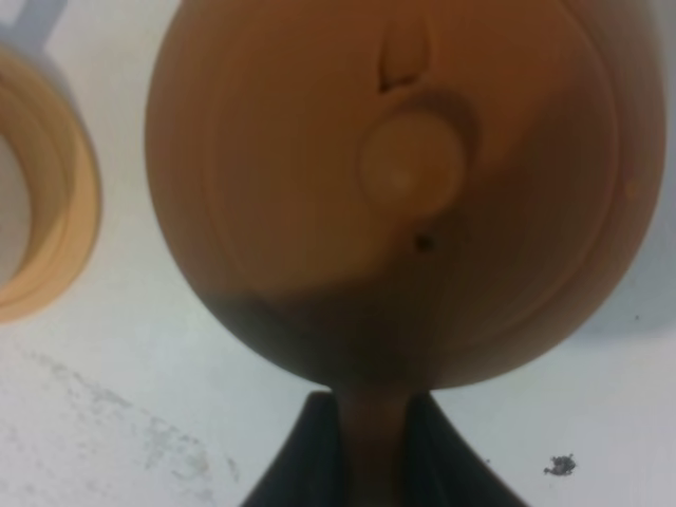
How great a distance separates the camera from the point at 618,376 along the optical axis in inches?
6.25

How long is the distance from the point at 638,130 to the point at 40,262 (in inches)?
5.70

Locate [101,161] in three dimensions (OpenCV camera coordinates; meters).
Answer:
(-0.058, -0.024, 0.158)

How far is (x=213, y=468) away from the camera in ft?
0.582

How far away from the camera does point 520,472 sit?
0.168 m

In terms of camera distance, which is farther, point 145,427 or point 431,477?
point 145,427

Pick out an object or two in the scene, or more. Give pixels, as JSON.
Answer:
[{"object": "lid knob", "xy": [412, 168]}, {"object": "teapot", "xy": [391, 180]}]

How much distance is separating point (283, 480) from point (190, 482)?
4.11 inches

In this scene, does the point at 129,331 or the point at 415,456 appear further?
the point at 129,331

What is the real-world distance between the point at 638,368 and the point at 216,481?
0.377 ft

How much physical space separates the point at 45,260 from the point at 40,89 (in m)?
0.042

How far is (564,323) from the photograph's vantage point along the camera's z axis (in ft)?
0.510

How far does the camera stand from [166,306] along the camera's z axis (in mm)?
166

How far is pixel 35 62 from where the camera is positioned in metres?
0.153

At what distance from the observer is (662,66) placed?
14.0 centimetres

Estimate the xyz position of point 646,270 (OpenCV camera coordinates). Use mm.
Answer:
(73, 3, 152)

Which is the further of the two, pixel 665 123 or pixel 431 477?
pixel 665 123

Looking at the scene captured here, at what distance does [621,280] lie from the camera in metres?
0.153
